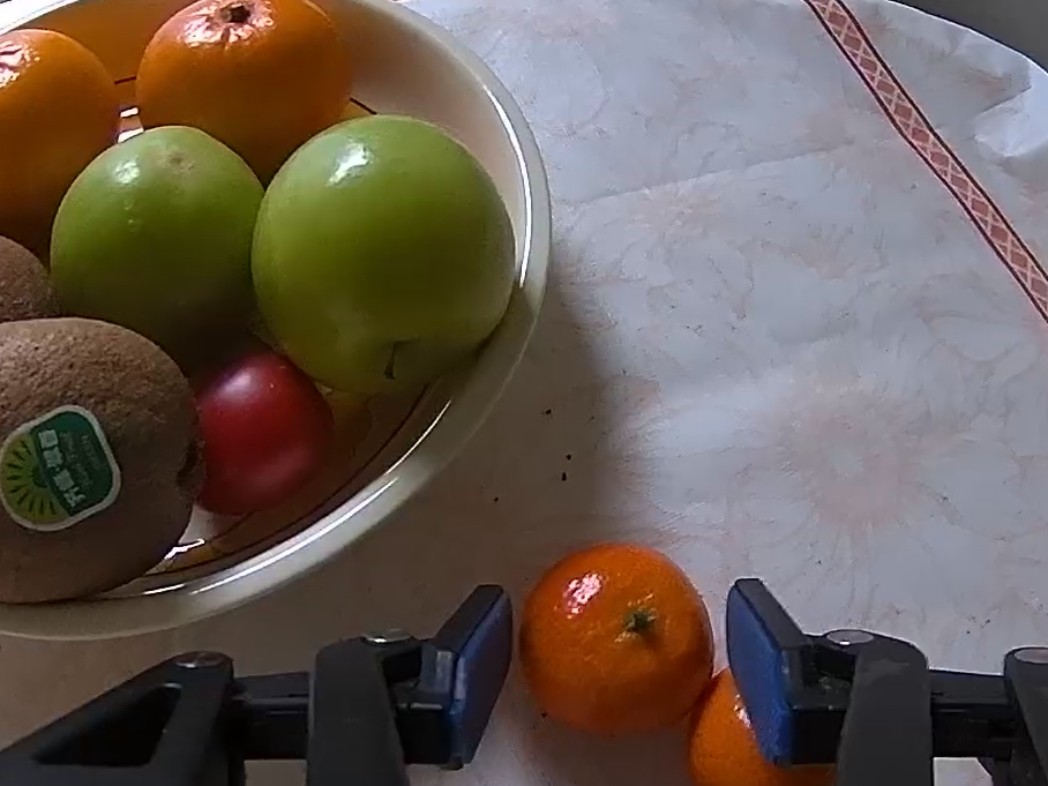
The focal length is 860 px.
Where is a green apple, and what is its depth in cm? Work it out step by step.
Position in the image: (387, 262)
Opposite edges: (268, 328), (490, 180)
Apparent span = √((490 - 268)² + (328 - 180)²) = 267 px
True span ≈ 5.1 cm
Distance = focal length × true span / apparent span = 860 × 5.1 / 267 = 16.4 cm
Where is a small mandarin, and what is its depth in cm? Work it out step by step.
Position in the image: (611, 627)
Opposite edges: (616, 544), (616, 733)
Apparent span = 733 - 544 = 189 px
True span ≈ 3.7 cm
Distance = focal length × true span / apparent span = 860 × 3.7 / 189 = 16.8 cm
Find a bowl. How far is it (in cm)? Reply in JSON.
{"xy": [393, 444], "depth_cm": 16.7}
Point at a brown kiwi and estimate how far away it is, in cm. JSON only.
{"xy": [34, 461], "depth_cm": 11.4}
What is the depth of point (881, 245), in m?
0.266
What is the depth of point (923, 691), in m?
0.090
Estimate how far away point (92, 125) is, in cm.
17.7
